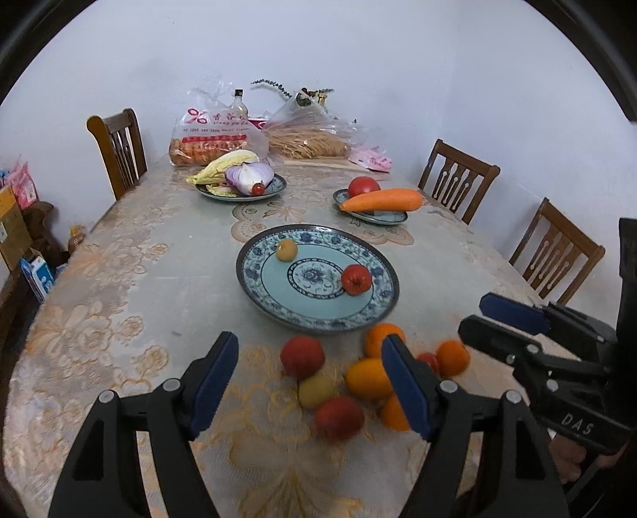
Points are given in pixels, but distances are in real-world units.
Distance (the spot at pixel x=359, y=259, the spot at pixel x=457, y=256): 21.7 centimeters.
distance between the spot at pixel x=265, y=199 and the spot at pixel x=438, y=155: 122.8 centimeters.
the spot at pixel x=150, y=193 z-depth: 39.8 centimeters.
